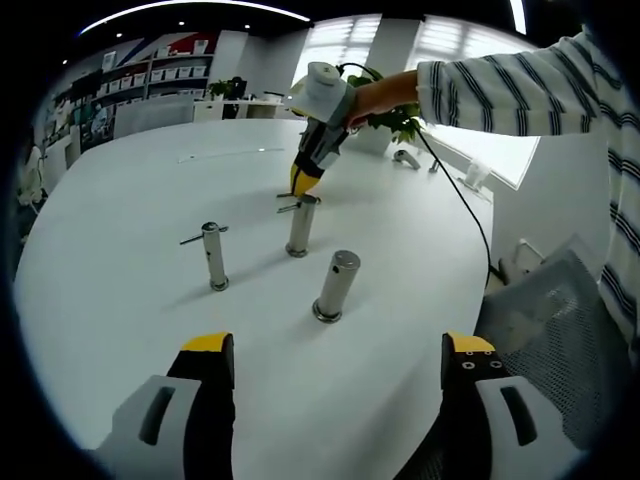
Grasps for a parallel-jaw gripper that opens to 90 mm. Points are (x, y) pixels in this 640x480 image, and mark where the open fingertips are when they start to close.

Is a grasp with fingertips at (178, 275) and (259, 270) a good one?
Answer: No

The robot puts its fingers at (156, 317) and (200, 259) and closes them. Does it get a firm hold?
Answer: No

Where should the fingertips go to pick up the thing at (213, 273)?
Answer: [[191, 279], [227, 238]]

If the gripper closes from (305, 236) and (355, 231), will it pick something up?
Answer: No

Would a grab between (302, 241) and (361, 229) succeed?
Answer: No

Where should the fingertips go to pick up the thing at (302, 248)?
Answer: [[276, 244], [318, 217]]

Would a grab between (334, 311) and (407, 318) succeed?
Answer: No

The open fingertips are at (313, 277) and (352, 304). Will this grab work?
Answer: Yes

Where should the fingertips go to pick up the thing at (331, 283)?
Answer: [[299, 290], [366, 284]]

